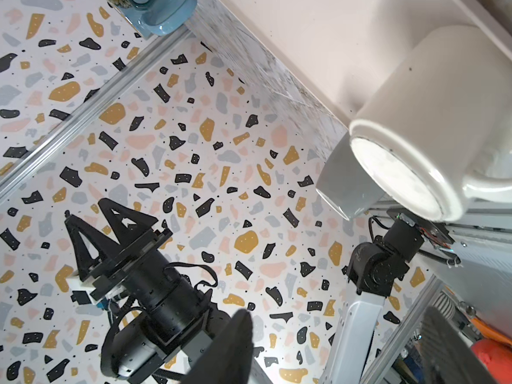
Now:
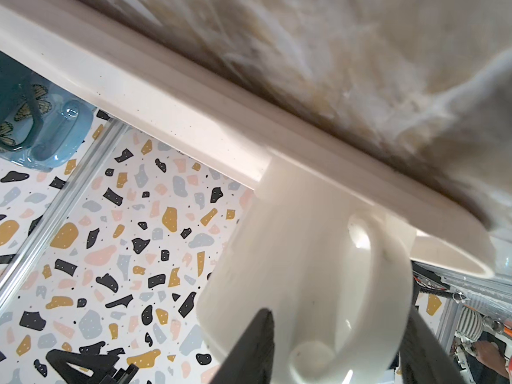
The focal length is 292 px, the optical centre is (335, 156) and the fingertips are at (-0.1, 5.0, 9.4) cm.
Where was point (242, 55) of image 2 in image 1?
out of view
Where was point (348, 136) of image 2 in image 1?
[498, 14]
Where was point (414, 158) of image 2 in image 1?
out of view
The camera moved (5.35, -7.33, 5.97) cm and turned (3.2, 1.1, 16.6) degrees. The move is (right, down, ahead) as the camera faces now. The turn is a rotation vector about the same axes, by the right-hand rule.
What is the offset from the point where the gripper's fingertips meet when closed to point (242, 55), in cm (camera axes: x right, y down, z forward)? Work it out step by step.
In image 1: out of view, so can't triangulate
Depth by eye ≈ 7.8 cm
Right of the camera ≈ -2.5 cm
Down from the camera ≈ -2.5 cm
From the fingertips = (right, down, depth) − fingertips = (-2.5, -2.5, 7.8) − (-0.1, 5.0, 9.4) = (-2.4, -7.5, -1.6) cm
Between the fingers? no
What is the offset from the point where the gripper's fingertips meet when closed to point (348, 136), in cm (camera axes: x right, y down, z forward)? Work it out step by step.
In image 1: (498, 14)
Lens distortion: small, but non-square pixels can throw off triangulation
Depth by eye ≈ 9.2 cm
Right of the camera = (x − centre x) × depth / focal length = (348 − 335) × 9.2 / 292 = 0.4 cm
Down from the camera = (y − centre y) × depth / focal length = (136 − 156) × 9.2 / 292 = -0.6 cm
From the fingertips = (right, down, depth) − fingertips = (0.4, -0.6, 9.2) − (-0.1, 5.0, 9.4) = (0.5, -5.6, -0.2) cm
Between the fingers? no
